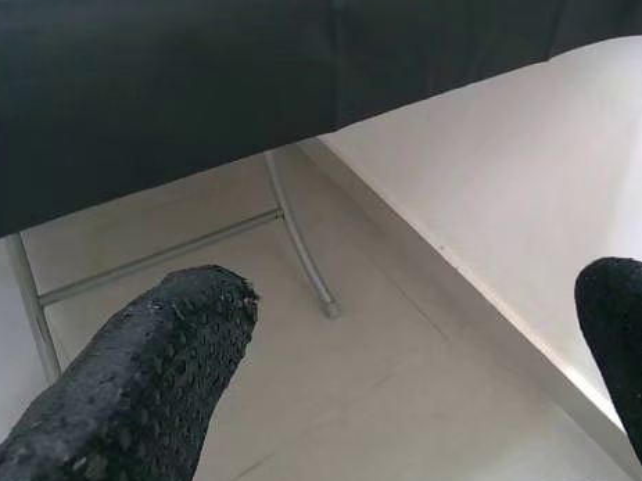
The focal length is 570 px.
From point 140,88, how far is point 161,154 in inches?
1.73

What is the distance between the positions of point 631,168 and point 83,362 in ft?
2.683

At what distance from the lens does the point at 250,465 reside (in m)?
0.887

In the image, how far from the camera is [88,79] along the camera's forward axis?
10.74 inches

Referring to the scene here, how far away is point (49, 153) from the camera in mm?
283

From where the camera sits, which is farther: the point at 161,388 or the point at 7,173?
the point at 7,173

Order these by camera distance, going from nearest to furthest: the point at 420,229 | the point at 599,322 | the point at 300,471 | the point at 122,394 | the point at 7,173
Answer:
1. the point at 122,394
2. the point at 599,322
3. the point at 7,173
4. the point at 300,471
5. the point at 420,229

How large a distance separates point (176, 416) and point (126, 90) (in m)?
0.245

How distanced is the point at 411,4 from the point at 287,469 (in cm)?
74.8

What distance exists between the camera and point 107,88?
10.99 inches

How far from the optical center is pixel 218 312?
90mm

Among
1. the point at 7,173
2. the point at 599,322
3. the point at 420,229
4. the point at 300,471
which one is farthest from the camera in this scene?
the point at 420,229

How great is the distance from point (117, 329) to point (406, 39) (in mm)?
332

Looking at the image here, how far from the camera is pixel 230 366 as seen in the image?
97 mm

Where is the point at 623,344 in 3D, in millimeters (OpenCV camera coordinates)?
(47, 16, 83)

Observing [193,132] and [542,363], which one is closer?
[193,132]

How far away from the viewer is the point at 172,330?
7.6 cm

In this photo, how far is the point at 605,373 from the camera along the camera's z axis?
90 mm

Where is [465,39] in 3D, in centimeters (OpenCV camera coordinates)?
(10.5, -14.6, 39.6)

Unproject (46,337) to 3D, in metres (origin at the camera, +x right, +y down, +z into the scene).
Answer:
(-0.422, 0.150, 0.902)

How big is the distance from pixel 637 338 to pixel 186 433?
6.6 cm

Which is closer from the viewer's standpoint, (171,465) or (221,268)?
(171,465)

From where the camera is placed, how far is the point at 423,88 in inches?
15.98
